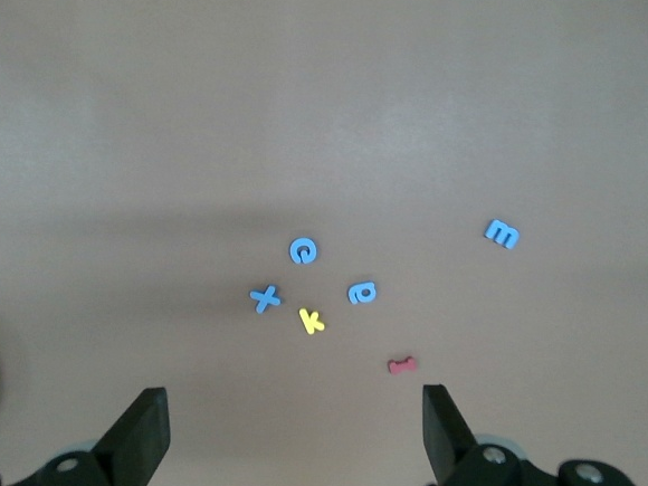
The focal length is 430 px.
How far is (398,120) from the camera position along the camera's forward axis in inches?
19.70

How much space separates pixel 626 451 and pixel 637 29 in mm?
525

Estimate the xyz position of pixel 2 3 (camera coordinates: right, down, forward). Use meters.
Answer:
(-0.364, -0.271, 0.483)

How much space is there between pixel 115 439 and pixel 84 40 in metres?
0.517

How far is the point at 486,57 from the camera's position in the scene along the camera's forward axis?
48.8 centimetres

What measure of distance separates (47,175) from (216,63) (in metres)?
0.244

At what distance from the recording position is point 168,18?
0.484 meters

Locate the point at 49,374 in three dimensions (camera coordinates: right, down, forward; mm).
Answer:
(-353, 169, 555)

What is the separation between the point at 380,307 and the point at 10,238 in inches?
18.19

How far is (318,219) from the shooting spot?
0.519 meters

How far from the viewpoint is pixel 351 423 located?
562mm

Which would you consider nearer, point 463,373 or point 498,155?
point 498,155

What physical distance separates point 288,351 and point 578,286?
0.368 meters

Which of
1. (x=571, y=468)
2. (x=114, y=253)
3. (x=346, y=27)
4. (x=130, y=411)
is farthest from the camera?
(x=114, y=253)

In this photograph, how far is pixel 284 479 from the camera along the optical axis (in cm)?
57.6

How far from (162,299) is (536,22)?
54.9 cm

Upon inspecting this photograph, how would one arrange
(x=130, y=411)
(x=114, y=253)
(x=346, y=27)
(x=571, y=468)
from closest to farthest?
1. (x=571, y=468)
2. (x=130, y=411)
3. (x=346, y=27)
4. (x=114, y=253)

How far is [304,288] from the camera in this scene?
21.00 inches

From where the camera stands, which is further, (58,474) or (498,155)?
(498,155)

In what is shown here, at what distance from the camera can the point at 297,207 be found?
517 mm

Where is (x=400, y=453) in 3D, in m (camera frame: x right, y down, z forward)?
(0.100, 0.275, 0.569)

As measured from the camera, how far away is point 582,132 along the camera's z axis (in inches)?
19.71

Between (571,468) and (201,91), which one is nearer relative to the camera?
(571,468)
